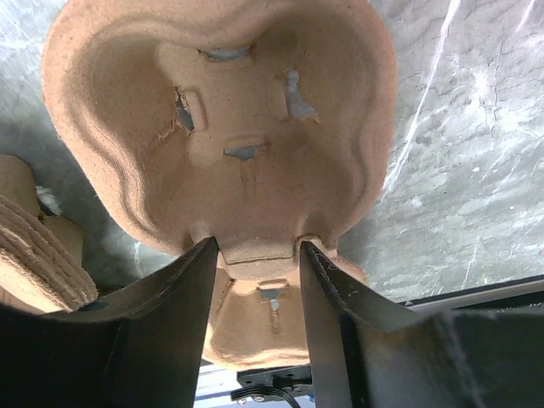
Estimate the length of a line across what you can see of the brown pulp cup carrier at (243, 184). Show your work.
True span ≈ 10.0 cm
Endpoints: (91, 184), (382, 184)
Apparent span = 382 − 91 = 291 px
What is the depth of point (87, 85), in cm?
9.3
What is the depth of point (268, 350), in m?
0.204
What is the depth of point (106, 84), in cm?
9.9
